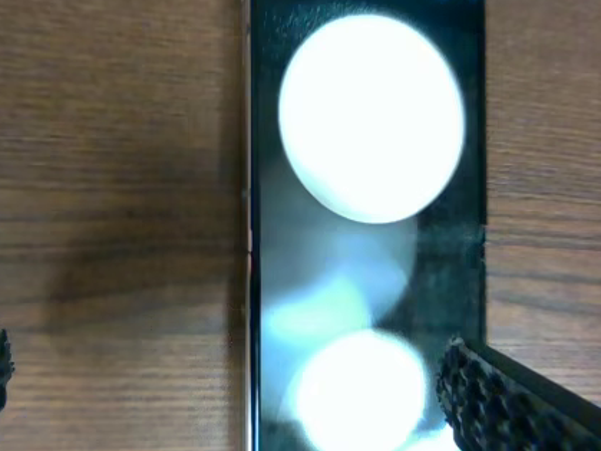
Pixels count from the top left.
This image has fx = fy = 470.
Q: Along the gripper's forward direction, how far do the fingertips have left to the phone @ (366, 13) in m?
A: ~0.065 m
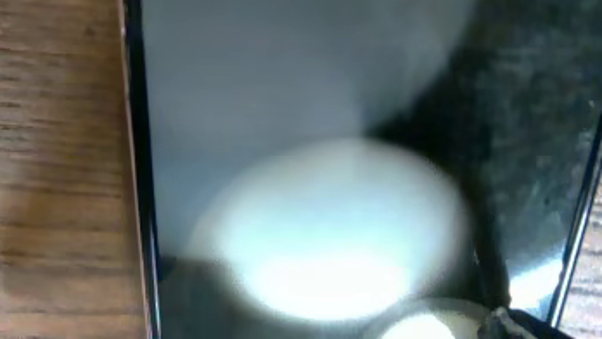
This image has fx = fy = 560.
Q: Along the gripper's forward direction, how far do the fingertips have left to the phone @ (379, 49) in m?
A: ~0.009 m
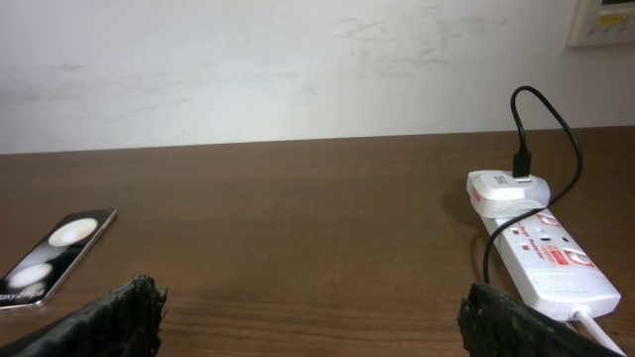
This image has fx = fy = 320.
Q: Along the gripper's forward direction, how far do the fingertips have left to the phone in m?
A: ~0.191 m
